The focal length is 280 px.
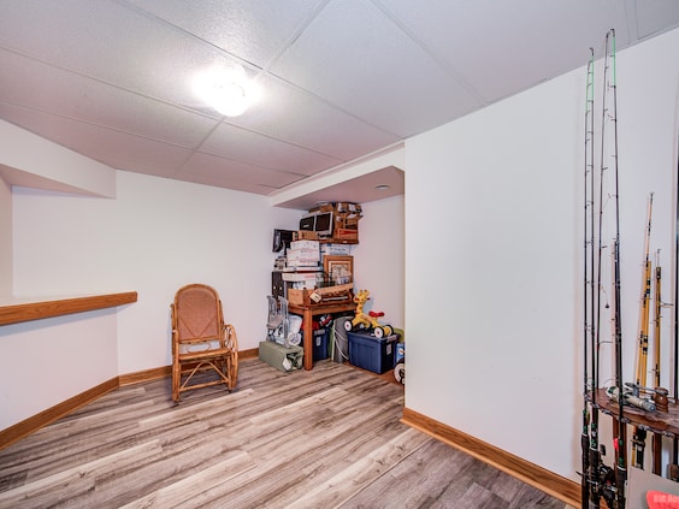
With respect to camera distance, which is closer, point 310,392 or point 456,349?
point 456,349

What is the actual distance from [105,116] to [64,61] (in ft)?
1.77

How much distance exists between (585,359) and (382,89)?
1750 mm

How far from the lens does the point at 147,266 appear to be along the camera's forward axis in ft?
10.1

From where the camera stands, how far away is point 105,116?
5.94ft

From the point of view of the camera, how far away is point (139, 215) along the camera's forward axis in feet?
9.93

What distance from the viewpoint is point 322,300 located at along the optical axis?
3.65m

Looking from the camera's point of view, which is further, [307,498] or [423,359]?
[423,359]

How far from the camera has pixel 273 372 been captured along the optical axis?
333cm

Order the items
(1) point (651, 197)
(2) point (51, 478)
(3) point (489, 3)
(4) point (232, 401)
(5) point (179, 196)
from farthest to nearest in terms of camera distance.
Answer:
(5) point (179, 196), (4) point (232, 401), (2) point (51, 478), (1) point (651, 197), (3) point (489, 3)

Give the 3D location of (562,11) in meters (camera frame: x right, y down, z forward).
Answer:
(0.88, -0.96, 1.16)

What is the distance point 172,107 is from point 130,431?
2.40m

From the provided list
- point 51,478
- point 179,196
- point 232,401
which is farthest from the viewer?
point 179,196

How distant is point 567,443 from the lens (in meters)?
1.59

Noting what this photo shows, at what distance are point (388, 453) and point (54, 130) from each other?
330 cm

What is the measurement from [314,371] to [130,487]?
6.63 feet

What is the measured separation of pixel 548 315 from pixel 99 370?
3786 millimetres

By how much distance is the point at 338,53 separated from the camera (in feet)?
4.40

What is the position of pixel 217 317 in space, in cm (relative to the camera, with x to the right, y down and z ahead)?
(-146, 74, 331)

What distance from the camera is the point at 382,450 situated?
6.53 ft

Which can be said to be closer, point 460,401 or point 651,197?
point 651,197

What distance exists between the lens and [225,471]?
5.76 feet

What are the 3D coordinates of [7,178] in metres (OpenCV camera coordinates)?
(-2.60, -0.59, 2.12)
